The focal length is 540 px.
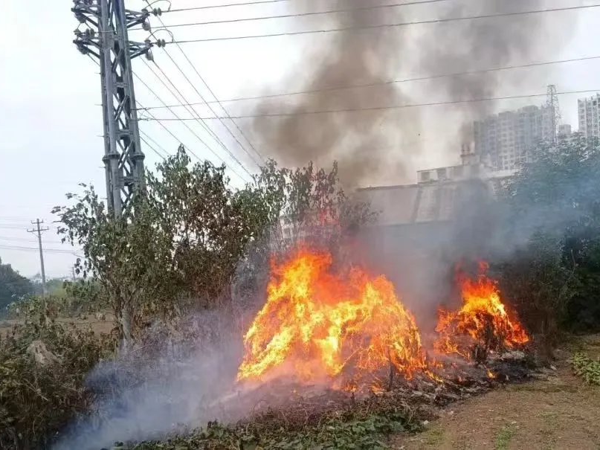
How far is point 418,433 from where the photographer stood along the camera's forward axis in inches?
329

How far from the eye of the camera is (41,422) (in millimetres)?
8822

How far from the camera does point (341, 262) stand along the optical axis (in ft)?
48.0

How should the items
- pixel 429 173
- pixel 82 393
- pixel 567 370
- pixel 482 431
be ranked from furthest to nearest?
pixel 429 173, pixel 567 370, pixel 82 393, pixel 482 431

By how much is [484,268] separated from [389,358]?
553 cm

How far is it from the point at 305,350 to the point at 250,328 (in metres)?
1.32

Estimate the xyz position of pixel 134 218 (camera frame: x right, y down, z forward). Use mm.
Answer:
(-3095, -125, 10252)

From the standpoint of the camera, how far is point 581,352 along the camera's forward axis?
14182 mm

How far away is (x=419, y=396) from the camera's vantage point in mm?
9815

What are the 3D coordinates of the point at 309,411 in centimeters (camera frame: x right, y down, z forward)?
(17, 313, 898)

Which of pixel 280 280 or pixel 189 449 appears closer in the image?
pixel 189 449

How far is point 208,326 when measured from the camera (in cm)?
1137

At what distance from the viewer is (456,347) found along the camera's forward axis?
12613mm

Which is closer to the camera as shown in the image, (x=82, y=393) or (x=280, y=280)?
(x=82, y=393)

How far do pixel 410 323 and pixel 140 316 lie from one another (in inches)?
219

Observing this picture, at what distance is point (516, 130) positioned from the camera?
16852 millimetres

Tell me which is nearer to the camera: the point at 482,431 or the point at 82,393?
the point at 482,431

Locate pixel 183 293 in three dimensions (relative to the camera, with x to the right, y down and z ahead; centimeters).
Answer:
(-233, 137, 1090)

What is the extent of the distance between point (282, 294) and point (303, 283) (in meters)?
0.54

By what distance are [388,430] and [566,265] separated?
12.7 meters

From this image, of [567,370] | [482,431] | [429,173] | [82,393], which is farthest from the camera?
[429,173]

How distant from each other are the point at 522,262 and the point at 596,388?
16.8ft

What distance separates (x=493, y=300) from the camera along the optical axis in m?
13.7
